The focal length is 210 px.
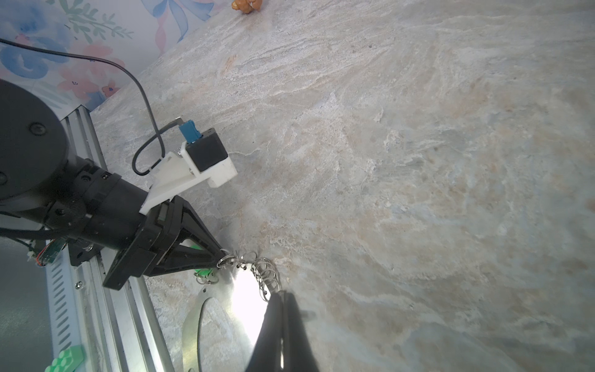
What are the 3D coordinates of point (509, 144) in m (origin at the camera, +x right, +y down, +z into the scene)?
(0.259, -0.044, 0.239)

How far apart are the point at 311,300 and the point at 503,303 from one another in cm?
17.2

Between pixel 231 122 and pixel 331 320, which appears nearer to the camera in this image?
pixel 331 320

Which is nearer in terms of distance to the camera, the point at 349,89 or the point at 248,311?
the point at 248,311

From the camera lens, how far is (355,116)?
1.009 feet

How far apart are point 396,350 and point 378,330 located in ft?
0.063

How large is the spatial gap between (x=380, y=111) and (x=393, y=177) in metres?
0.101

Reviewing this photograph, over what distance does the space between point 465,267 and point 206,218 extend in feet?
1.006

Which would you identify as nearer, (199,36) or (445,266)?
(445,266)

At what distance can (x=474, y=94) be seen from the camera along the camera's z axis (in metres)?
0.276

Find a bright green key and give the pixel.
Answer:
(198, 271)

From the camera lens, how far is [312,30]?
0.417 meters

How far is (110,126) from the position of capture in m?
0.460

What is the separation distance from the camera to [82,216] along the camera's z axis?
16.4 centimetres

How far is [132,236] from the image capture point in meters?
0.185

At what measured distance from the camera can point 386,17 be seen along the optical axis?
0.379 meters

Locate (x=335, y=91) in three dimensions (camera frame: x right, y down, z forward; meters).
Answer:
(0.082, -0.143, 0.336)

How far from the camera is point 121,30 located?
1.639 feet
